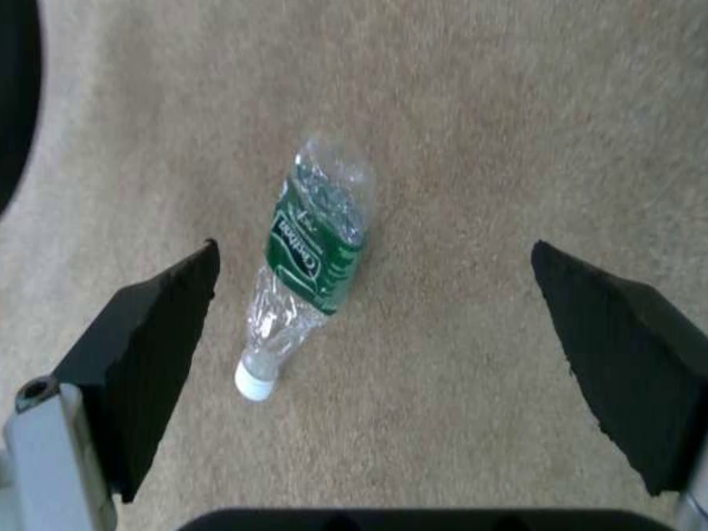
<question>Please report the distance between the lens and the spot at (x=279, y=325).</question>
<answer>29.2 cm</answer>
<question>I'd like to know the distance between the spot at (x=517, y=318) and the bottle @ (x=310, y=255).</question>
<answer>13.8 cm</answer>
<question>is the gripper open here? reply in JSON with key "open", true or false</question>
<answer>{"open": true}</answer>
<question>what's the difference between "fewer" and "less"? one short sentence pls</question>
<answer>Traditionally, "fewer" goes with things you can count and "less" with things you can't.</answer>
<question>Are the camera and the bottle @ (x=310, y=255) separated by more than 10 cm?</question>
<answer>yes</answer>
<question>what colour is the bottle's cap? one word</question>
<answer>White</answer>
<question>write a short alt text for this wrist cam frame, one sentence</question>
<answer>A crumpled clear plastic bottle with a green label lies on a beige speckled surface between two dark gripper fingers.</answer>
